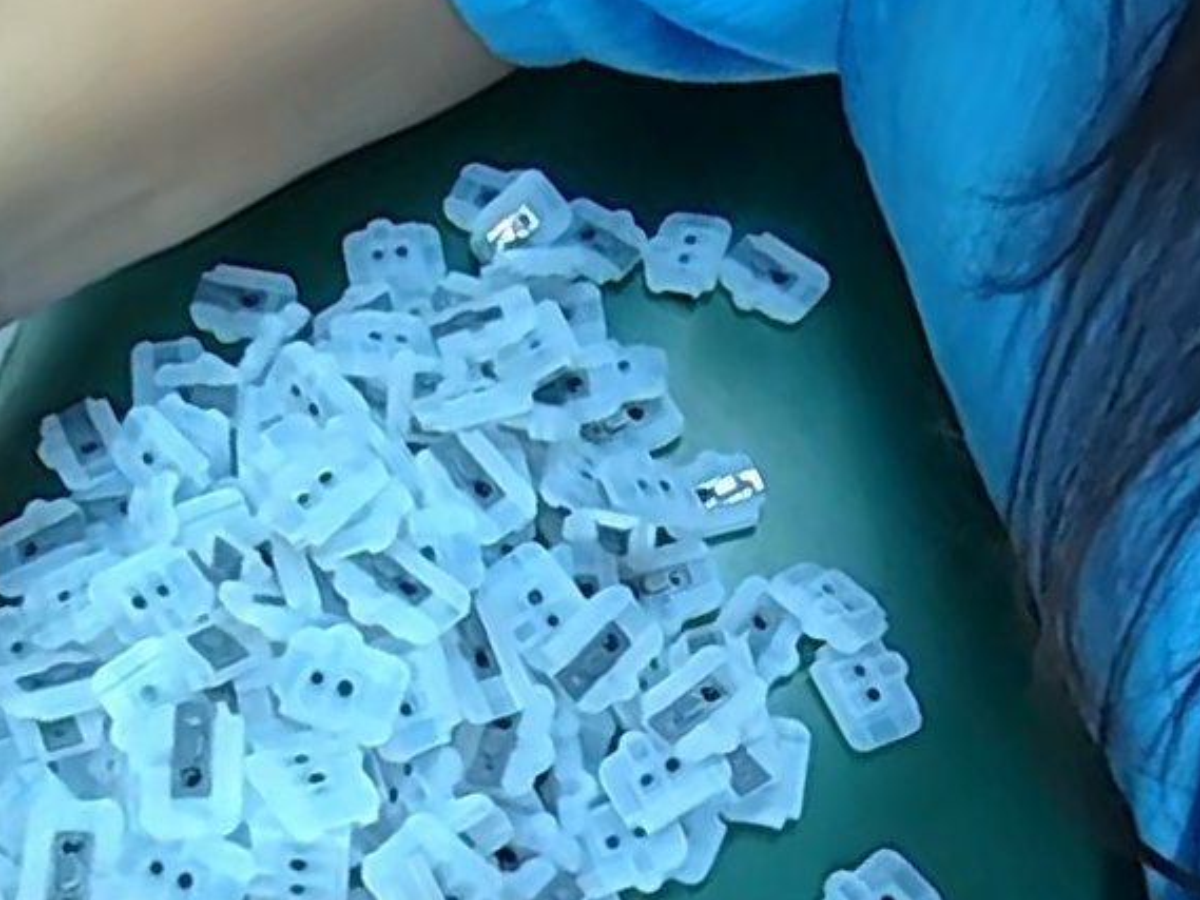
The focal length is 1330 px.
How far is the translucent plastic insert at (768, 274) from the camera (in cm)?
29.2
